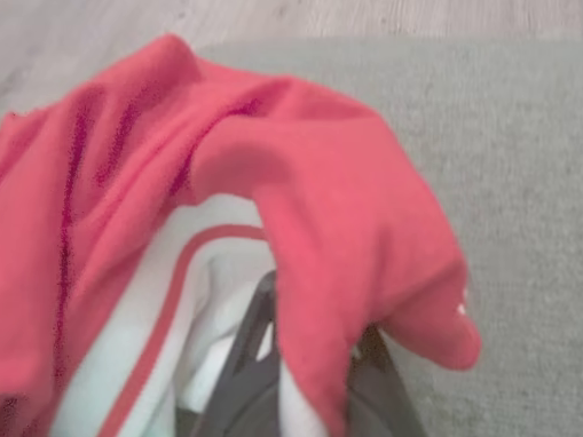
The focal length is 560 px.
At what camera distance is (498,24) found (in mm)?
812

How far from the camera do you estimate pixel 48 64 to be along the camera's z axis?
917 mm

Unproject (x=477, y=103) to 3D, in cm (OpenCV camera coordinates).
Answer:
(6.9, -4.3, 20.9)

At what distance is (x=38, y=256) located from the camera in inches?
4.88

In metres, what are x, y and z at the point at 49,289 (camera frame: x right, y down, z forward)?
(-0.053, 0.016, 0.123)

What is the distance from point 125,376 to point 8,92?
901 millimetres

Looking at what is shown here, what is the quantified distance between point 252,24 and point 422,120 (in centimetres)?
75.3

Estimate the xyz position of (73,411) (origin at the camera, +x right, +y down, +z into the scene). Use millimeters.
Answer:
(-50, 44, 127)

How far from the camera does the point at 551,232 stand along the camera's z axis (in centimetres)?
16.4

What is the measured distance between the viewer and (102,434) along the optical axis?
12.7cm

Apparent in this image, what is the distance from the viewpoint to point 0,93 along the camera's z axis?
893 mm

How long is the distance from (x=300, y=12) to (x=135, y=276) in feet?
2.769

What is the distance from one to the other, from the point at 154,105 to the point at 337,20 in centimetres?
77.9

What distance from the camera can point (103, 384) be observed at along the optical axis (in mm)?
126

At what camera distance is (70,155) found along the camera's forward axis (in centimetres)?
14.1

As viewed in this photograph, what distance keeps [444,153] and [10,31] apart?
1.016m

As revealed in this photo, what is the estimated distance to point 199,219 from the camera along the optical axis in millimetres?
130
